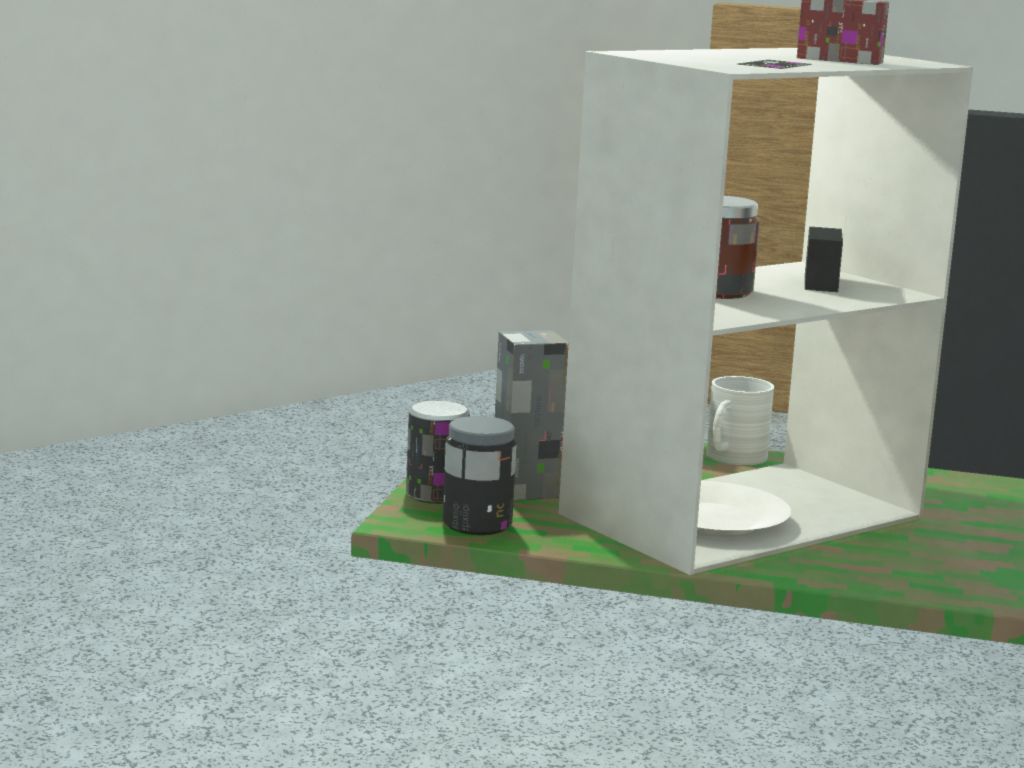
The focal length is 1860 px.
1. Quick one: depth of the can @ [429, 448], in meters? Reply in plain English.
The camera is separated from the can @ [429, 448] by 2.21 m.
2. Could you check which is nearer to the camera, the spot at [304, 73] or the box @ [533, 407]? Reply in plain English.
Of the spot at [304, 73] and the box @ [533, 407], the camera is closer to the box @ [533, 407].
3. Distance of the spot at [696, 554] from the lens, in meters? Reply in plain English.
Relative to the camera, the spot at [696, 554] sits at a depth of 2.09 m.
